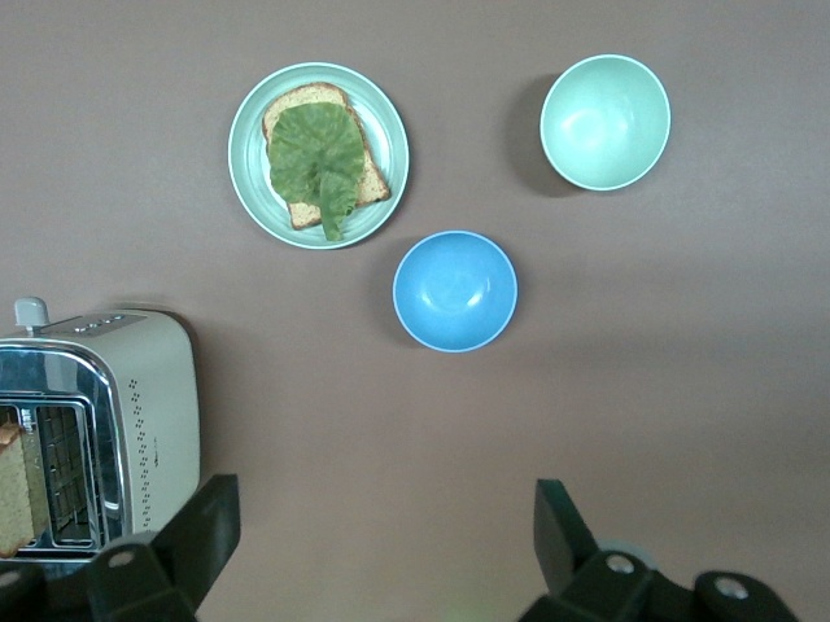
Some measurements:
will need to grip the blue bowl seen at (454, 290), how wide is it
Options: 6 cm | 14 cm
14 cm
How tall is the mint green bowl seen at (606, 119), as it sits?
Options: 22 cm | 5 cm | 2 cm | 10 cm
5 cm
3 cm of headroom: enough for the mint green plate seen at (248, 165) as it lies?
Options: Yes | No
Yes
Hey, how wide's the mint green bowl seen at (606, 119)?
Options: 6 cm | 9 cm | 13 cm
13 cm
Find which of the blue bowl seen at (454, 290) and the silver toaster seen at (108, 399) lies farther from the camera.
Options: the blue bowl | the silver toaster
the blue bowl
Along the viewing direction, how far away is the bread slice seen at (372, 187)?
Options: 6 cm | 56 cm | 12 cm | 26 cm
56 cm
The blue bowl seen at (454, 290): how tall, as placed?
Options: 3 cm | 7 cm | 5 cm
5 cm
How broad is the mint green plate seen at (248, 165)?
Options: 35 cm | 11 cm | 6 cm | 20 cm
20 cm
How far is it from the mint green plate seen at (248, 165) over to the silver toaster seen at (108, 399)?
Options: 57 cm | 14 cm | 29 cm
29 cm
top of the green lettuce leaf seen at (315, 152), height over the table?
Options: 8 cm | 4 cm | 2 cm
4 cm
